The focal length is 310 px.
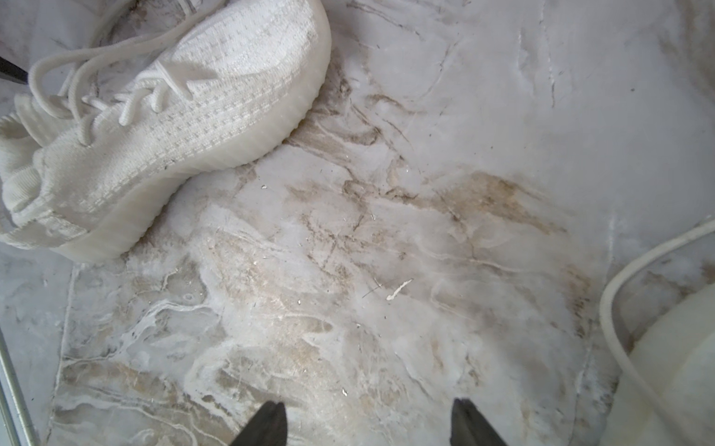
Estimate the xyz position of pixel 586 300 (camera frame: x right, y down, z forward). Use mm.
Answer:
(119, 38, 156)

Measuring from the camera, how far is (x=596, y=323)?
0.506ft

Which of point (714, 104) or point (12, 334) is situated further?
point (12, 334)

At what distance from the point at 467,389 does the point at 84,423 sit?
282 mm

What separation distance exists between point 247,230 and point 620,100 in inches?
8.99

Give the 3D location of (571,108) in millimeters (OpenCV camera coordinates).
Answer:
(116, -58, 167)

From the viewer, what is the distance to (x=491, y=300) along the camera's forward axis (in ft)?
0.553

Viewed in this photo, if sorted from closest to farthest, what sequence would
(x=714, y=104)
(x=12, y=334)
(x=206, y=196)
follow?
1. (x=714, y=104)
2. (x=206, y=196)
3. (x=12, y=334)

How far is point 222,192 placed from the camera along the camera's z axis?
0.223m

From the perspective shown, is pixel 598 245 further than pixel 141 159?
No

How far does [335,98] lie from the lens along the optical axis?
0.678 ft

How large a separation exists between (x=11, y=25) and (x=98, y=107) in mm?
240

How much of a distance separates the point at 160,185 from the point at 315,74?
0.386 feet

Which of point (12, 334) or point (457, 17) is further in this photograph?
point (12, 334)

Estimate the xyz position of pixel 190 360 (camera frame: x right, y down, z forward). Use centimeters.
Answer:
(-11.6, 9.0, 21.7)

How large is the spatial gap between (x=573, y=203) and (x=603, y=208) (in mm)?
14

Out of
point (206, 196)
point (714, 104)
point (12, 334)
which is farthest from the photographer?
point (12, 334)

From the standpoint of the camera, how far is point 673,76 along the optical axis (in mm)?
156

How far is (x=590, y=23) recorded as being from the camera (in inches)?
6.67

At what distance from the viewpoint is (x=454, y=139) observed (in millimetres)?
183

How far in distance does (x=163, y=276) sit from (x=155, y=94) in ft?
0.388

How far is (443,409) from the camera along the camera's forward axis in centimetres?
16.9

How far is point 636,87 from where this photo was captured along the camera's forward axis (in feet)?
0.525
